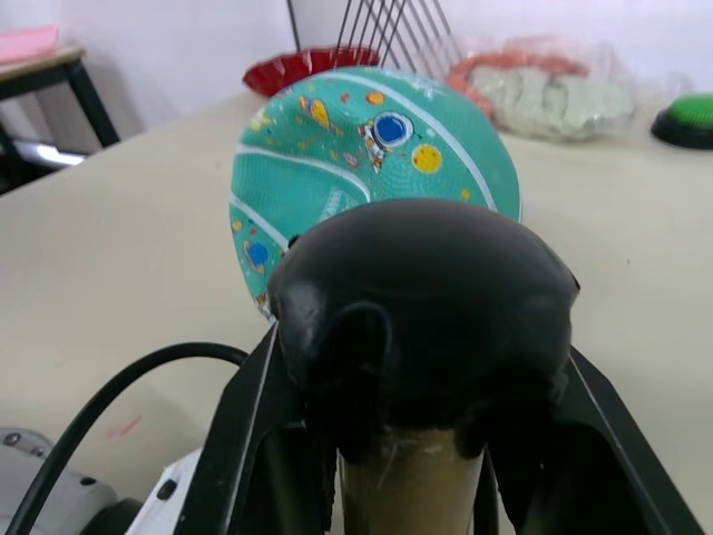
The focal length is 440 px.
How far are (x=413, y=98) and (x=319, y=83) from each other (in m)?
0.06

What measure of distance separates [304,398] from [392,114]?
16.3 centimetres

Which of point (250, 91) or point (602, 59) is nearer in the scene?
point (602, 59)

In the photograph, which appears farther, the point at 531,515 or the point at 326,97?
the point at 326,97

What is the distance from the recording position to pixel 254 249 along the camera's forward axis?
26.9cm

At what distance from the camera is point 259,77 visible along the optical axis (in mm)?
763

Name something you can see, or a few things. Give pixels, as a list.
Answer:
- black handle (425, 301)

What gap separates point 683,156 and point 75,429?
525 mm

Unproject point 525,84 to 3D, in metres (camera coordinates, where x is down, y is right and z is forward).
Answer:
(-0.206, 0.196, 0.498)

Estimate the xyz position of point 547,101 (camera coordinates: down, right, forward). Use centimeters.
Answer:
(-17.6, 21.0, 47.1)

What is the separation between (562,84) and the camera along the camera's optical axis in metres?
0.49

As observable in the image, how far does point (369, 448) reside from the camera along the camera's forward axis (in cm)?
6.5

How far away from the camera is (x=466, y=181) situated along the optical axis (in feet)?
0.65

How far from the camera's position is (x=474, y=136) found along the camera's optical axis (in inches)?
8.26

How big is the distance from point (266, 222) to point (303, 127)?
0.06m

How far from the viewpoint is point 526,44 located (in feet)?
1.80

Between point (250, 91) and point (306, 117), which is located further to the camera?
point (250, 91)

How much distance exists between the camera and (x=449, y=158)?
195 millimetres
